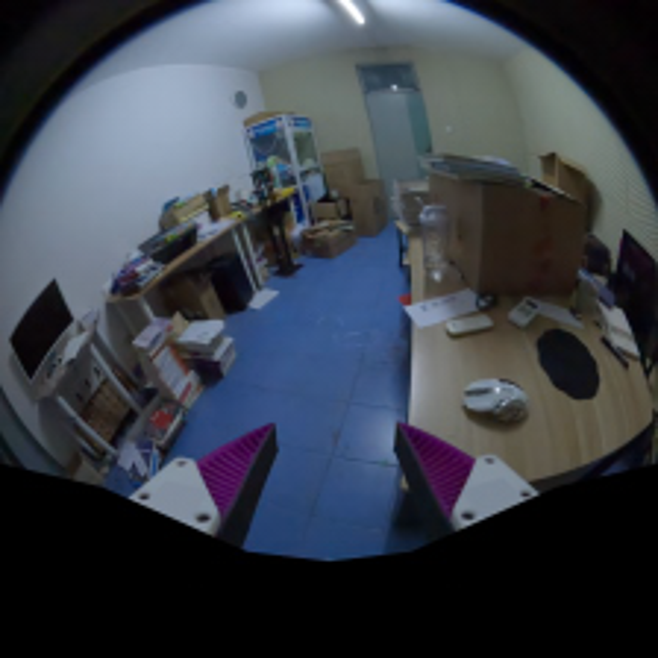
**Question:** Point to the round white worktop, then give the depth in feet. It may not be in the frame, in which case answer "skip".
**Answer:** skip

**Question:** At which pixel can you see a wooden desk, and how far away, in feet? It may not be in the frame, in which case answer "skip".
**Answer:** (524, 433), 1 foot

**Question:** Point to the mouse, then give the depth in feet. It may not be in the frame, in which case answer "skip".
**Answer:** (494, 398), 1 foot

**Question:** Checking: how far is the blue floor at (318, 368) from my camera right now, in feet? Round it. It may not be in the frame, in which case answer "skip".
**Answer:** 5 feet

